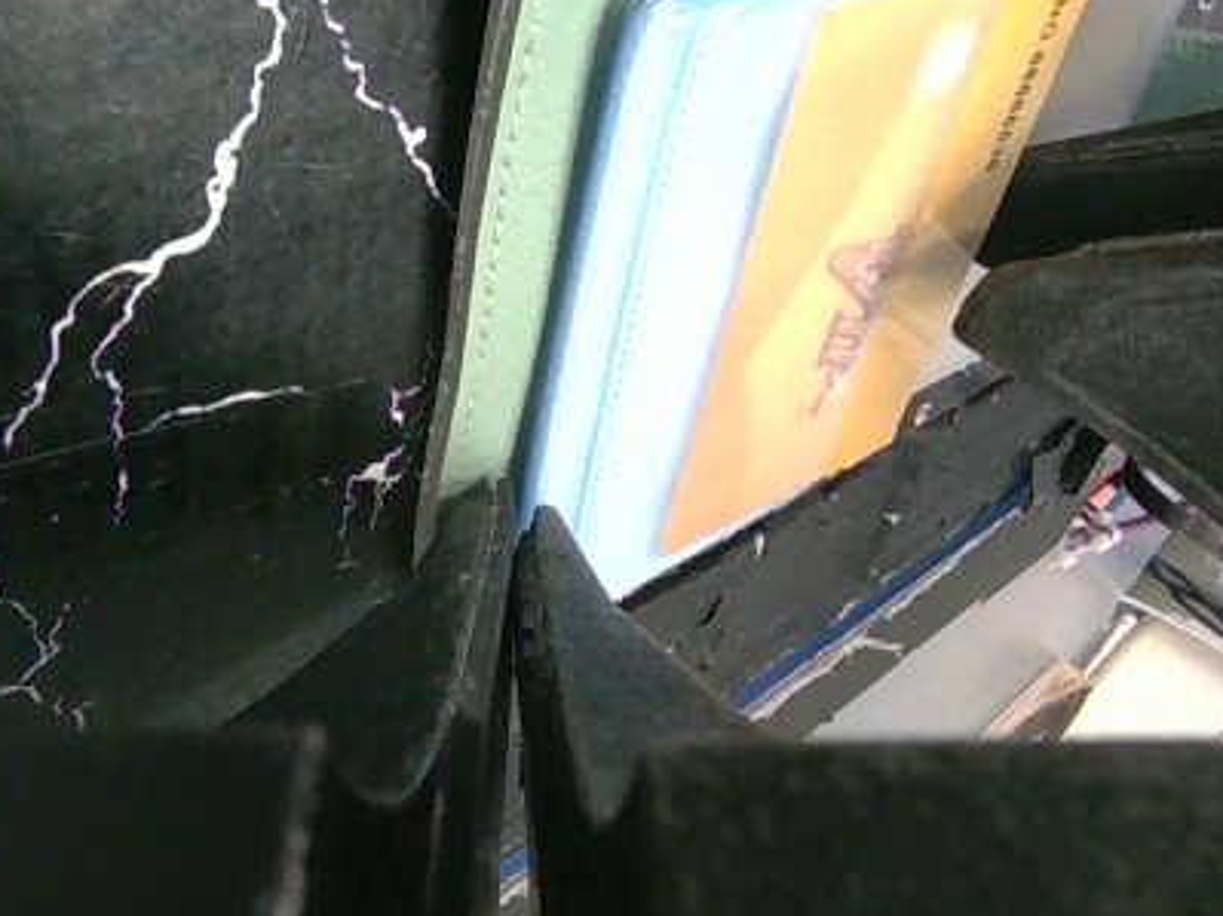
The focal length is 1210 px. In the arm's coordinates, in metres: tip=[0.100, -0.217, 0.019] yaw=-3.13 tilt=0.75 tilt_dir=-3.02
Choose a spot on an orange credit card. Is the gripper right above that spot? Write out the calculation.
Orange credit card: pixel (927, 81)
Where the gripper would land: (482, 493)
Error right in the picture ≈ 0.061 m
Error up in the picture ≈ 0.040 m
Picture right, in the arm's axes = (cos(yaw), sin(yaw)) = (cos(-3.13), sin(-3.13)) = (-1.000, -0.012)
Picture up, in the arm's axes = (-sin(yaw), cos(yaw)) = (0.012, -1.000)
Move = error right · picture right + error up · picture up = 0.061 · (-1.000, -0.012) + 0.040 · (0.012, -1.000) = (-0.061, -0.041) m
Target = tip + move = (0.100, -0.217) + (-0.061, -0.041) = (0.039, -0.258) m
Length of the move = √((-0.061)² + (-0.041)²) = 0.073 m
Lined up (within 0.02 m)? 0.073 ≥ 0.02, so no
